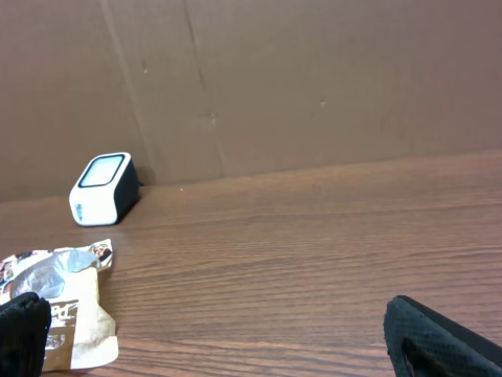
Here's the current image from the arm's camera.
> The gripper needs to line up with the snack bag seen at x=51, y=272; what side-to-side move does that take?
Approximately 0.203 m to the left.
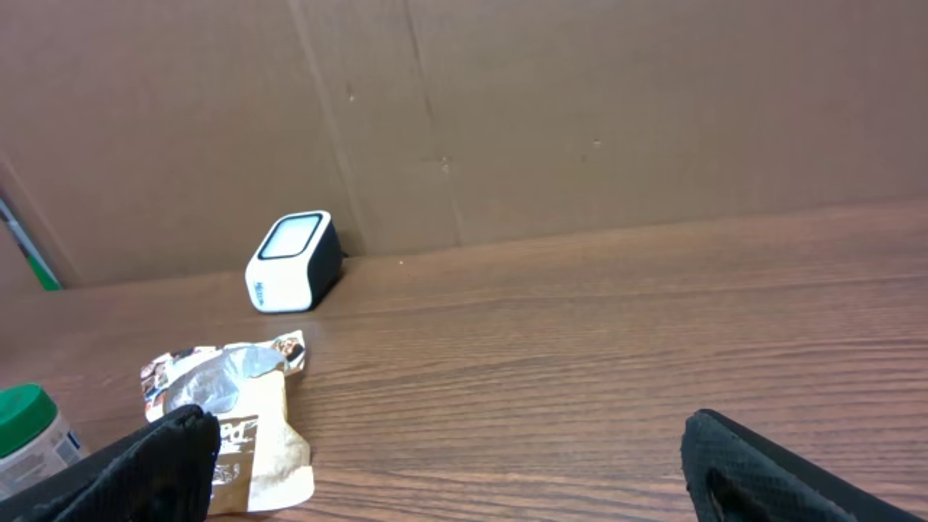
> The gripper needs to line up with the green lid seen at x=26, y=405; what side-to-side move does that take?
Approximately 0.324 m to the left.
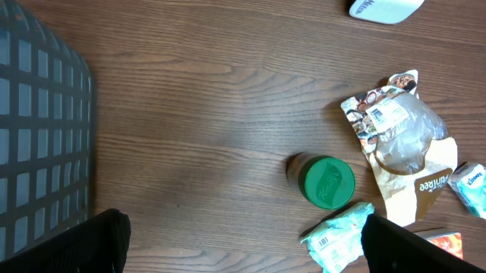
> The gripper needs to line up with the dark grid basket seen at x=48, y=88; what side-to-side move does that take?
Approximately 0.177 m to the left.
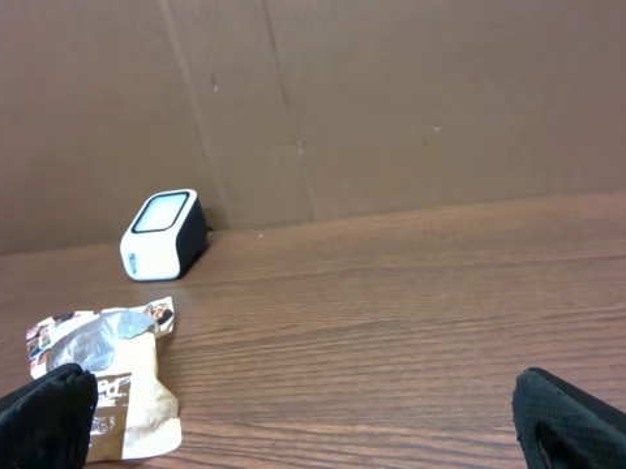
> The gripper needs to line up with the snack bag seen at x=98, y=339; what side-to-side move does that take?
Approximately 0.203 m to the left.
